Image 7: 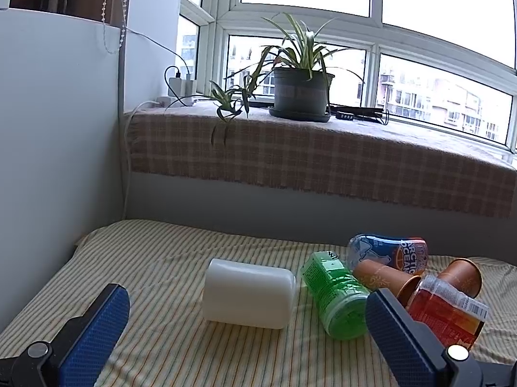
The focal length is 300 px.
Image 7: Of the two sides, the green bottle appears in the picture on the right.
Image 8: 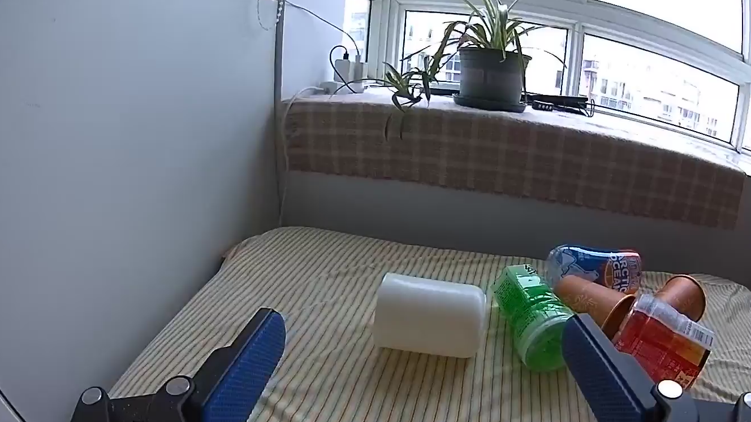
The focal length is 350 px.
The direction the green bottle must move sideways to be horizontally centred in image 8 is left.
